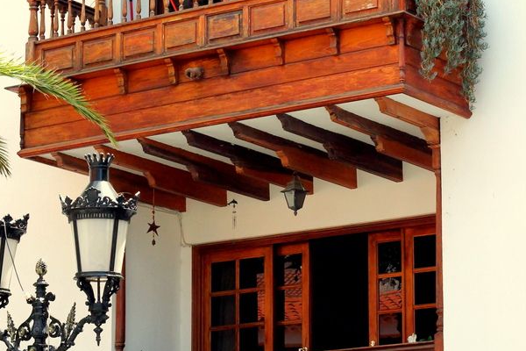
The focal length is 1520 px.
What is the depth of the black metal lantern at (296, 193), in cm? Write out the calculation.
Opposite edges: (293, 175), (296, 215)
Physical size ≈ 38.1 cm
Size in the image = √((296 - 293)² + (215 - 175)²) = 40 px
Distance from the camera = focal length × physical size / size in the image = 1520 × 38.1 / 40 = 1447.8 cm
